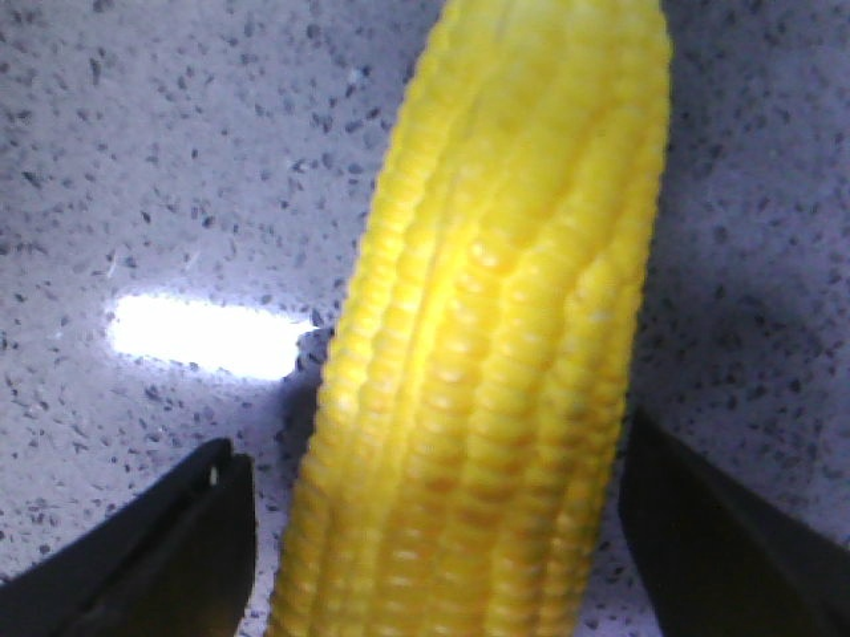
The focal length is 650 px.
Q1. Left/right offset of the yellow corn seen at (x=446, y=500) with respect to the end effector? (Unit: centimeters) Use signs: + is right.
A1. 0.1

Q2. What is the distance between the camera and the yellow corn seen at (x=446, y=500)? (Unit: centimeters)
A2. 9.2

